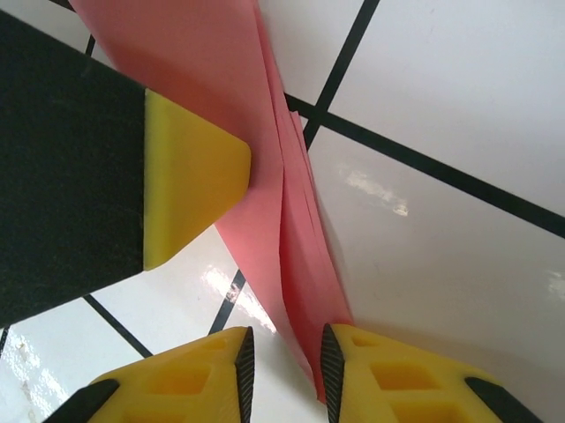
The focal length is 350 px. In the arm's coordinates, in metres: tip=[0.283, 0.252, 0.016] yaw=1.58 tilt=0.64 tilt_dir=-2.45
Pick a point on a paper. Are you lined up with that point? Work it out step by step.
Paper: pixel (200, 52)
Going straight down, the gripper lands at: (299, 336)
Gap right in the image ≈ -0.030 m
Gap up in the image ≈ 0.086 m
Image right, in the arm's axes = (cos(yaw), sin(yaw)) = (cos(1.58), sin(1.58)) = (-0.009, 1.000)
Image up, in the arm's axes = (-sin(yaw), cos(yaw)) = (-1.000, -0.009)
Move = gap right × image right + gap up × image up = -0.030 × (-0.009, 1.000) + 0.086 × (-1.000, -0.009) = (-0.086, -0.031) m
Target = tip + move = (0.283, 0.252) + (-0.086, -0.031) = (0.197, 0.221) m
Distance to move = √((-0.086)² + (-0.031)²) = 0.091 m
Lined up (within 0.02 m)? 0.091 ≥ 0.02, so no
